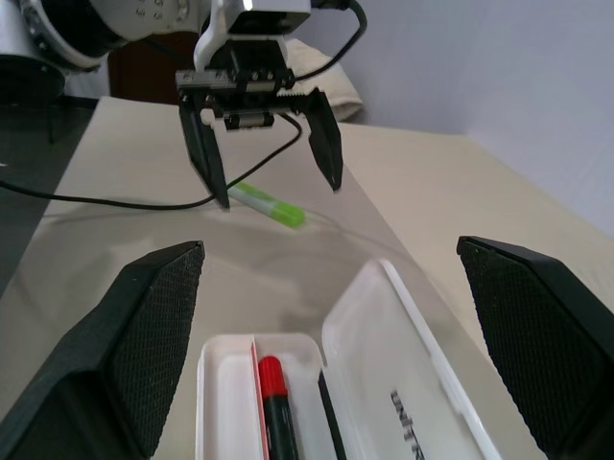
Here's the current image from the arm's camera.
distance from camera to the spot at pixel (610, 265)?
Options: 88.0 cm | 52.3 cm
52.3 cm

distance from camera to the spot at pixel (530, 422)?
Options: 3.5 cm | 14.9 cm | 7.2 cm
7.2 cm

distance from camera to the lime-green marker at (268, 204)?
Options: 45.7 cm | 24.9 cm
45.7 cm

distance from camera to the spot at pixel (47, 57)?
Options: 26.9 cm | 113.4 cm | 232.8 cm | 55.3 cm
26.9 cm

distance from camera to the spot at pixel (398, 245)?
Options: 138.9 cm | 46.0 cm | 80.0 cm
46.0 cm

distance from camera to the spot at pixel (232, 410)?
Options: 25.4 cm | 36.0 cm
25.4 cm

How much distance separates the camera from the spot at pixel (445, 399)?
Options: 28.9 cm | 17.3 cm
17.3 cm

